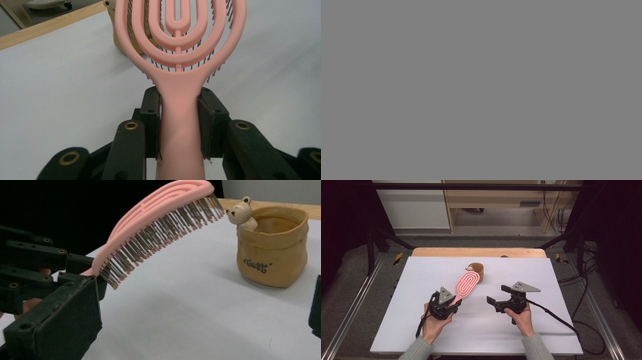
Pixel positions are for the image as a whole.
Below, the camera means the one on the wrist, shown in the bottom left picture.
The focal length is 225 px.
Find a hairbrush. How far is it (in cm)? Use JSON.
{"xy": [153, 223], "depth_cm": 18.0}
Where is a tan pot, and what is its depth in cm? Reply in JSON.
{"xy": [273, 245], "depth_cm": 23.6}
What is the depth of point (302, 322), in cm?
22.6
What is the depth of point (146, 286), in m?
0.35
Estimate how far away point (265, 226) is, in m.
0.29
